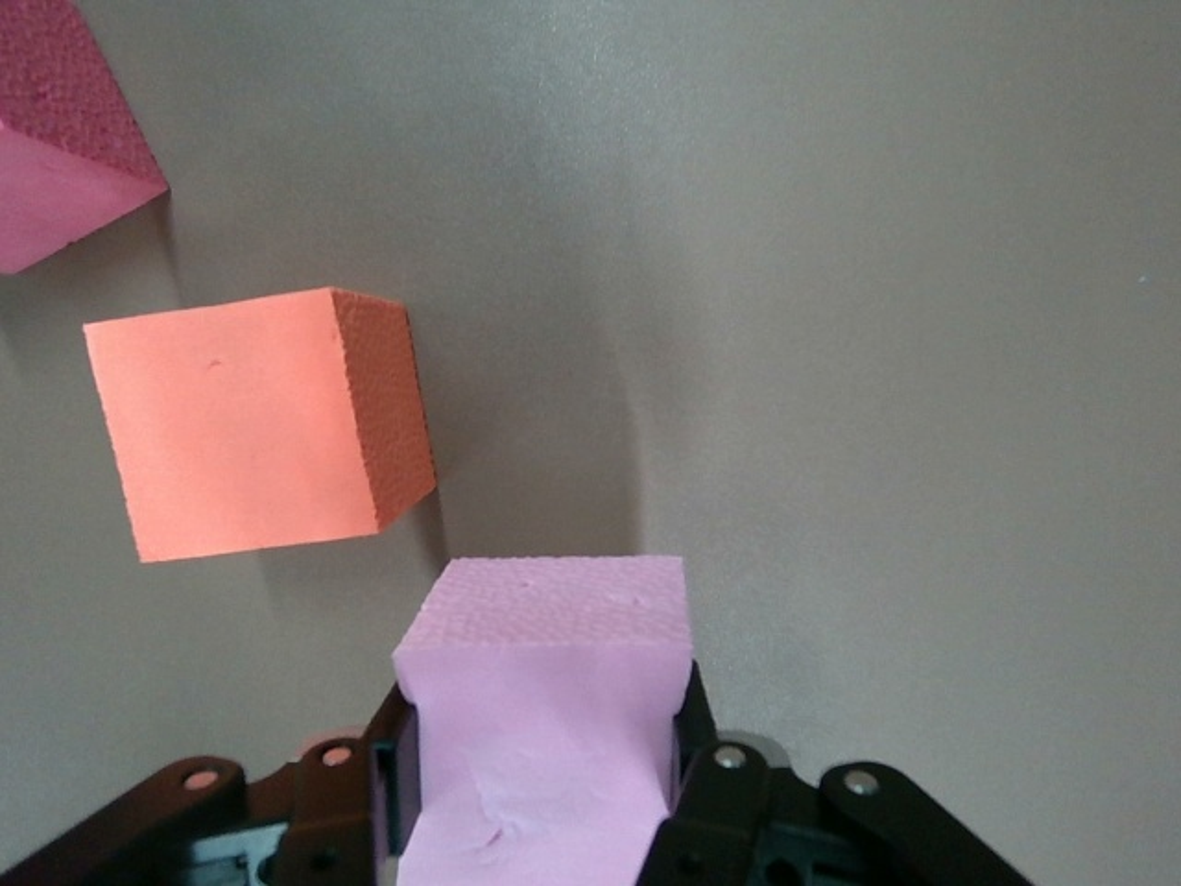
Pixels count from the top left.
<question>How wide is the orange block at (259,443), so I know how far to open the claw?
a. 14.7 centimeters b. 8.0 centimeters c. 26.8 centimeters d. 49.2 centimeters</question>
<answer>b. 8.0 centimeters</answer>
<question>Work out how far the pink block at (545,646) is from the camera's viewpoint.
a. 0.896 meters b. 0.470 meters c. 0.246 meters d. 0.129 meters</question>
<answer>d. 0.129 meters</answer>
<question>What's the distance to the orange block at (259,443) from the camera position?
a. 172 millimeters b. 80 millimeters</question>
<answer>a. 172 millimeters</answer>
